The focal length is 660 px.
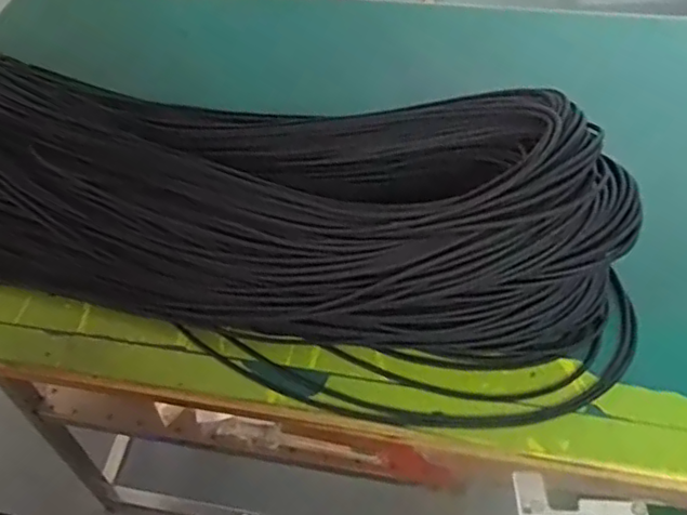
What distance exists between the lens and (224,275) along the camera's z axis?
1.781 feet

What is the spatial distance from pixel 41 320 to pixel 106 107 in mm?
250

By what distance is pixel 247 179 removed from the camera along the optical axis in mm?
581

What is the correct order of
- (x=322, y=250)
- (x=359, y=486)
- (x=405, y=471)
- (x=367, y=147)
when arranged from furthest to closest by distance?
(x=359, y=486), (x=405, y=471), (x=367, y=147), (x=322, y=250)

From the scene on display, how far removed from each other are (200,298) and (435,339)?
0.650 ft

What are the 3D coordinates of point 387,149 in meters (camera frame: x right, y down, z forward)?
(0.037, -0.092, 0.564)

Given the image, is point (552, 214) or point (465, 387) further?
point (465, 387)

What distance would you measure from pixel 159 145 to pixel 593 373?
0.429 meters

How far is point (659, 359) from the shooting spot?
2.127 ft

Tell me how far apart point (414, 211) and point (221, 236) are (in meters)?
0.165

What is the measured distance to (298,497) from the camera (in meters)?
1.302

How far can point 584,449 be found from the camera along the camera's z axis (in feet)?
1.631

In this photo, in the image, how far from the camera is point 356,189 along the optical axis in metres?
0.576

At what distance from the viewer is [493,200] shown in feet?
1.552

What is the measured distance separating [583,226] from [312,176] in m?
0.228

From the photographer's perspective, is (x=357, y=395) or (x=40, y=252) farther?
(x=40, y=252)

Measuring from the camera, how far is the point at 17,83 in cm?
69.0

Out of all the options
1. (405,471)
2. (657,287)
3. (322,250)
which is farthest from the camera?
(405,471)

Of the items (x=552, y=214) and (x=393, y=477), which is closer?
(x=552, y=214)

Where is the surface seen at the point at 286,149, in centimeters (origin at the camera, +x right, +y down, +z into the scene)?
(-5.3, -9.8, 59.1)

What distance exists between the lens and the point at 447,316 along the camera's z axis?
0.501 metres

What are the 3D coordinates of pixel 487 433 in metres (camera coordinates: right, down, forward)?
(0.107, 0.131, 0.510)

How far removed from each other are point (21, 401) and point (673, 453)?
760mm
